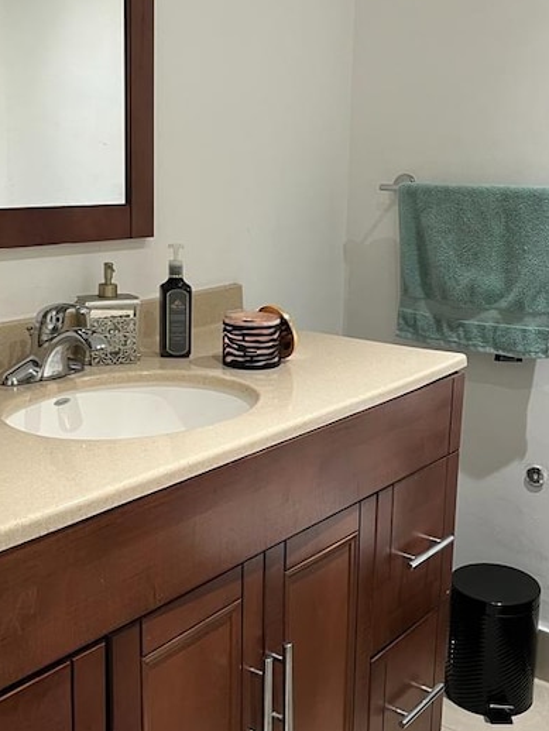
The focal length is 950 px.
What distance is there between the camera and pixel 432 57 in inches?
90.0

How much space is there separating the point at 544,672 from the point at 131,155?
160 centimetres

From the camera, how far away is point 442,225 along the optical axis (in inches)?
87.7

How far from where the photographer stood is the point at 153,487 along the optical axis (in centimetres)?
115

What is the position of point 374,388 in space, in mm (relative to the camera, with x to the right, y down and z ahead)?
(165, 38, 1571)

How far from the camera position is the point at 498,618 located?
2175mm

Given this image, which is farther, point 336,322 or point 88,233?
point 336,322

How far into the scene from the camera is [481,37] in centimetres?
221

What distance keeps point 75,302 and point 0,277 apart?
0.14 meters

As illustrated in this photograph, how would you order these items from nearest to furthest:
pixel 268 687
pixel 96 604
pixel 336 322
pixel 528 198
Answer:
pixel 96 604
pixel 268 687
pixel 528 198
pixel 336 322

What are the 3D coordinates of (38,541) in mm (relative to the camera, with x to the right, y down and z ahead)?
(-252, 187, 1023)

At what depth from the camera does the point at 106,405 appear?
164 centimetres

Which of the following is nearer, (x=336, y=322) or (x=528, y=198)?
(x=528, y=198)

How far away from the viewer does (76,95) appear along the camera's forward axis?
1682mm

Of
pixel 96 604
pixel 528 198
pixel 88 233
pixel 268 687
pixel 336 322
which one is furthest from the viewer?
pixel 336 322

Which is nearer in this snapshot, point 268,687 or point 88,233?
point 268,687

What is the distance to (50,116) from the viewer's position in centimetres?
164

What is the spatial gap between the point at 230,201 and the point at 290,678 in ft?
3.39

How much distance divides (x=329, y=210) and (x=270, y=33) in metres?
0.49

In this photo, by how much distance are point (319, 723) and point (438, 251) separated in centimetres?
112

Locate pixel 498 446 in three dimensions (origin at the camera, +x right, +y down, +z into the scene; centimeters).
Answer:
(55, 20, 235)

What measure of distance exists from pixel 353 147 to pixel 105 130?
0.88 m

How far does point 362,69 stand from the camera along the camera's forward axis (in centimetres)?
240
